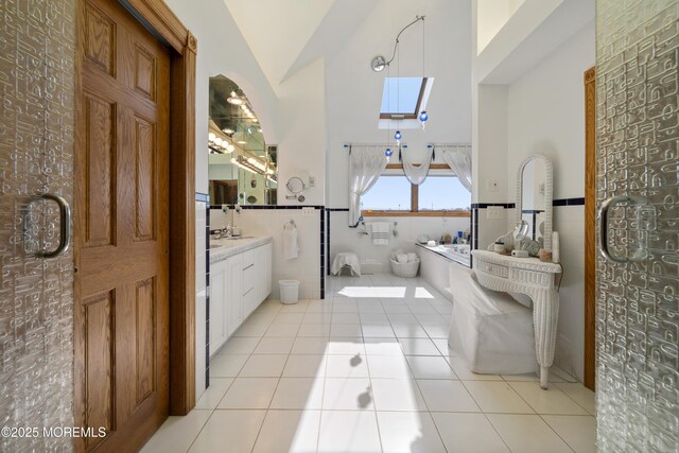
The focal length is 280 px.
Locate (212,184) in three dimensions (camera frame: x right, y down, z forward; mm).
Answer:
(-1708, -572, 3742)

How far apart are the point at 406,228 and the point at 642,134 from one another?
15.3ft

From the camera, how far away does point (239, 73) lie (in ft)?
7.76

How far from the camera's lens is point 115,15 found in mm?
1120

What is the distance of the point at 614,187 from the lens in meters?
0.82

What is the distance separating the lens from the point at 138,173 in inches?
49.2

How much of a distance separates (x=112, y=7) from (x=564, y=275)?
2892 millimetres

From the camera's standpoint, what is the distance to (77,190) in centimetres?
92

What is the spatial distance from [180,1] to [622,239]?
2091 mm

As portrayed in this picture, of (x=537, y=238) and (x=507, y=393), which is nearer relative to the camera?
(x=507, y=393)

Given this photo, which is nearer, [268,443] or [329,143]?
[268,443]

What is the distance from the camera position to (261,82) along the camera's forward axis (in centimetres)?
302

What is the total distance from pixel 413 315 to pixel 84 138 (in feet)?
9.57

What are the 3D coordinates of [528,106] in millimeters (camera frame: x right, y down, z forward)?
(1578, -999, 2314)

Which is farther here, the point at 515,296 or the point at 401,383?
the point at 515,296

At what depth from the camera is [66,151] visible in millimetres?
819

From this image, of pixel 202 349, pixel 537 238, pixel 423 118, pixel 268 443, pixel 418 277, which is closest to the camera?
pixel 268 443

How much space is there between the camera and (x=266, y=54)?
9.98ft

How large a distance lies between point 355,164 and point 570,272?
386 cm

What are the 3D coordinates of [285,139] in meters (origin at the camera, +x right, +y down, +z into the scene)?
(-0.69, -1.13, 3.60)

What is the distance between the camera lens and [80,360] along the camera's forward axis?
952 mm

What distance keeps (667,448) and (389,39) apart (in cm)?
451

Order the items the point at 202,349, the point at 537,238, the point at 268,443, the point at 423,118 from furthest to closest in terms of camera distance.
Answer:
the point at 423,118
the point at 537,238
the point at 202,349
the point at 268,443
